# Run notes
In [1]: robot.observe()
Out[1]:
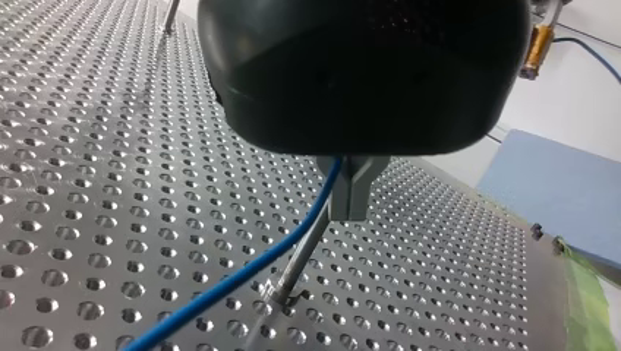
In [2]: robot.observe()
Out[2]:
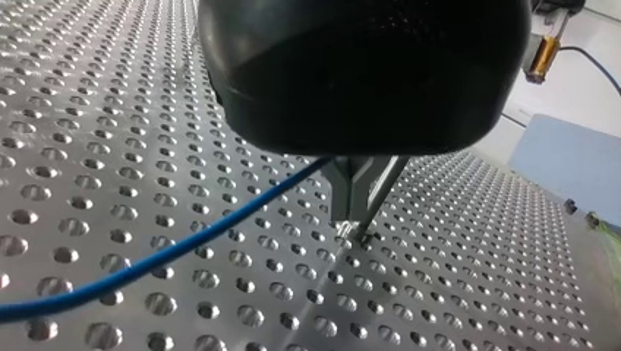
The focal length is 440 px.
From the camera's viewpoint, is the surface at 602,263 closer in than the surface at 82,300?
nope
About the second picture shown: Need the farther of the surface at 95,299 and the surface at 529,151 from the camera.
The surface at 529,151 lies farther out.
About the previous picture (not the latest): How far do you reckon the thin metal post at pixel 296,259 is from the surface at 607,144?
Close to 118.0 cm.
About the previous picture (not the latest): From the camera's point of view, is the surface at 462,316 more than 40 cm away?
nope
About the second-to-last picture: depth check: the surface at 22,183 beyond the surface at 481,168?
nope
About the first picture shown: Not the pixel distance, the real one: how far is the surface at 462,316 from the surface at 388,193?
Straight line: 16.9 cm.
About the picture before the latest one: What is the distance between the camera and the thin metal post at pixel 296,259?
Roughly 21.1 cm from the viewpoint.
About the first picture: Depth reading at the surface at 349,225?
The camera is 32.5 cm from the surface at 349,225.
